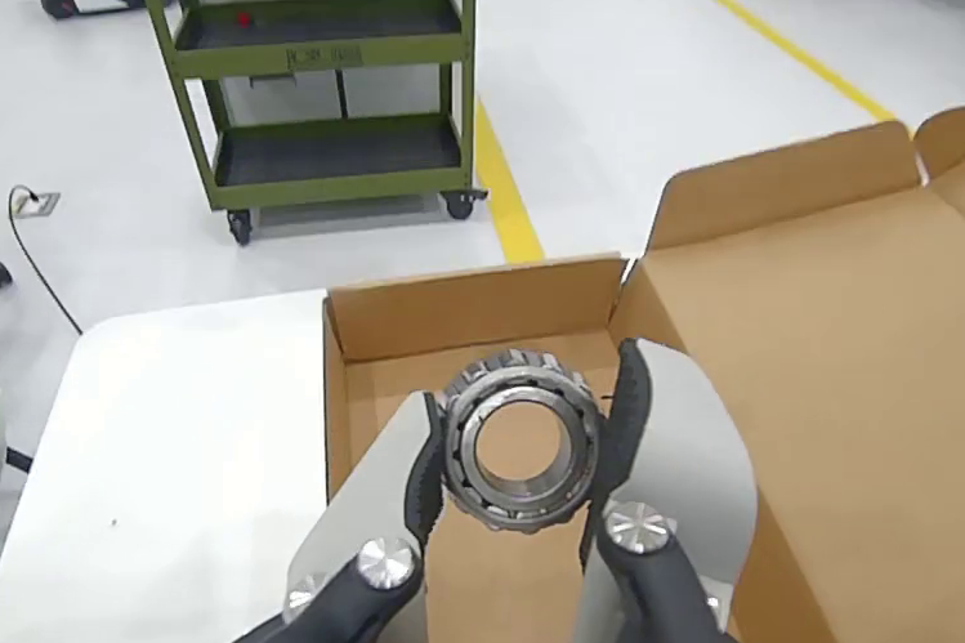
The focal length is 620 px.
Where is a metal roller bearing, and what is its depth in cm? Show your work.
Pixel: (514, 375)
Edges: (521, 349), (521, 531)
Span in pixels = 531 - 349 = 182 px
Real span ≈ 3.9 cm
Distance from the camera = focal length · real span / span in pixels = 620 · 3.9 / 182 = 13.3 cm
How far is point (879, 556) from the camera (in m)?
0.27
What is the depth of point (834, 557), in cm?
27.2
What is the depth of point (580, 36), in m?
2.36
